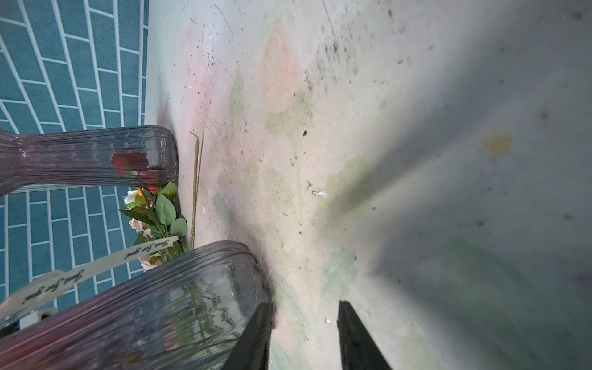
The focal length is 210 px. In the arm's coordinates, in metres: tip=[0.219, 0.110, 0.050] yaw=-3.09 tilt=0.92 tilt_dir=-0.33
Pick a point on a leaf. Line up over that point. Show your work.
Leaf: at (165, 208)
Where the gripper would land: (351, 279)
Error right in the image ~ -0.382 m
Error up in the image ~ -0.024 m (measured parallel to the ground, though from here the point appears above the landing spot)
Image right, in the arm's axes = (cos(yaw), sin(yaw)) = (cos(-3.09), sin(-3.09)) = (-0.999, -0.052)
Image up, in the arm's axes = (-sin(yaw), cos(yaw)) = (0.052, -0.999)
Move = error right * image right + error up * image up = -0.382 * (-0.999, -0.052) + (-0.024) * (0.052, -0.999) = (0.380, 0.044) m
Goal = tip + move = (0.219, 0.110) + (0.380, 0.044) = (0.599, 0.154) m
Distance to move = sqrt(0.380**2 + 0.044**2) = 0.383 m
Already lined up (within 0.02 m)? 0.383 >= 0.02, so no
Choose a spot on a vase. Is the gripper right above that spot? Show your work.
Vase: at (126, 156)
Where the gripper would land: (351, 279)
Error right in the image ~ -0.367 m
Error up in the image ~ 0.066 m
Image right, in the arm's axes = (cos(yaw), sin(yaw)) = (cos(-3.09), sin(-3.09)) = (-0.999, -0.052)
Image up, in the arm's axes = (-sin(yaw), cos(yaw)) = (0.052, -0.999)
Move = error right * image right + error up * image up = -0.367 * (-0.999, -0.052) + 0.066 * (0.052, -0.999) = (0.370, -0.047) m
Goal = tip + move = (0.219, 0.110) + (0.370, -0.047) = (0.589, 0.063) m
Distance to move = sqrt(0.370**2 + (-0.047)**2) = 0.373 m
Lined up (within 0.02 m)? 0.373 >= 0.02, so no
